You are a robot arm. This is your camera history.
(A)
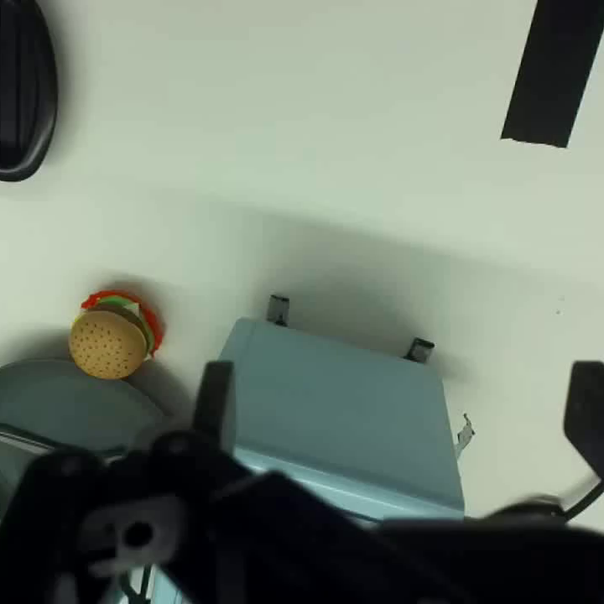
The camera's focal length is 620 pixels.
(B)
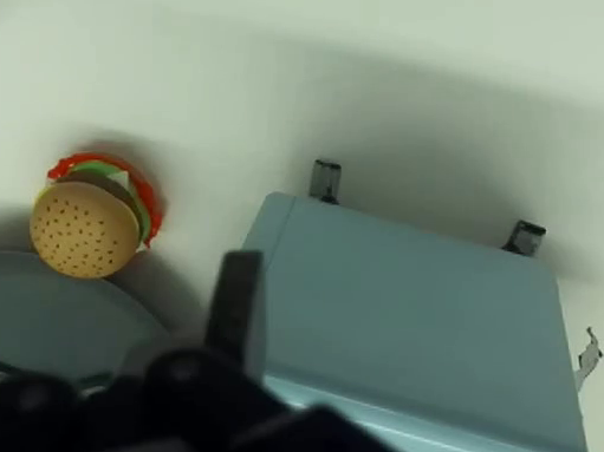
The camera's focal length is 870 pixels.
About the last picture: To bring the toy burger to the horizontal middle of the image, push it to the right.
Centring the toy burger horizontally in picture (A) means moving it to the right.
